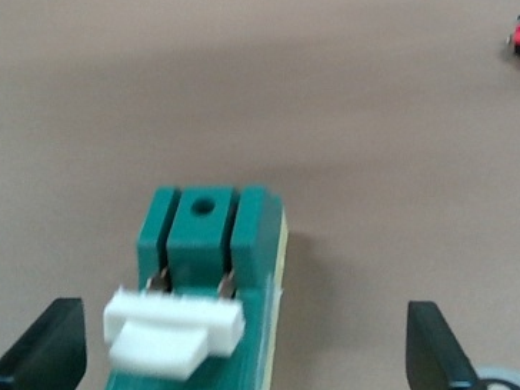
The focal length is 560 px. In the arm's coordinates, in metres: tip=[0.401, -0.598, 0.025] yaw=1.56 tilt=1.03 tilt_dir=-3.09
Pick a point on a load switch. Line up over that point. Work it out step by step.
Load switch: pixel (200, 276)
Going straight down, the gripper lands at: (248, 342)
Gap right in the image ≈ -0.016 m
Gap up in the image ≈ 0.022 m
Image right, in the arm's axes = (cos(yaw), sin(yaw)) = (cos(1.56), sin(1.56)) = (0.011, 1.000)
Image up, in the arm's axes = (-sin(yaw), cos(yaw)) = (-1.000, 0.011)
Move = gap right × image right + gap up × image up = -0.016 × (0.011, 1.000) + 0.022 × (-1.000, 0.011) = (-0.022, -0.016) m
Goal = tip + move = (0.401, -0.598) + (-0.022, -0.016) = (0.379, -0.614) m
Length of the move = √((-0.022)² + (-0.016)²) = 0.027 m
Lined up before the move (within 0.02 m)? 0.027 ≥ 0.02, so no
